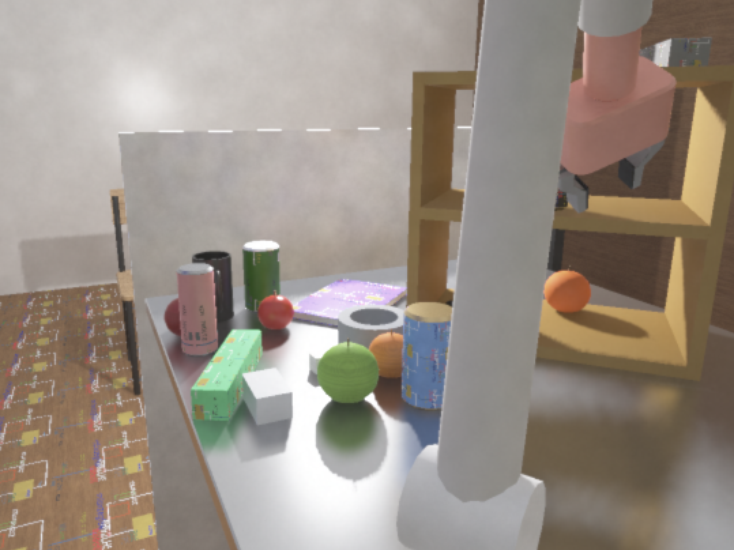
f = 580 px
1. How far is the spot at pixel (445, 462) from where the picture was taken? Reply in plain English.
Roughly 359 mm from the viewpoint.
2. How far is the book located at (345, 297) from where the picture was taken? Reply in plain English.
Roughly 1101 mm from the viewpoint.
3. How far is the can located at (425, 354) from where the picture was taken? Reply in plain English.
Roughly 701 mm from the viewpoint.
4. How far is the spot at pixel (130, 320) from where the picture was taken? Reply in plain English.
Roughly 2399 mm from the viewpoint.
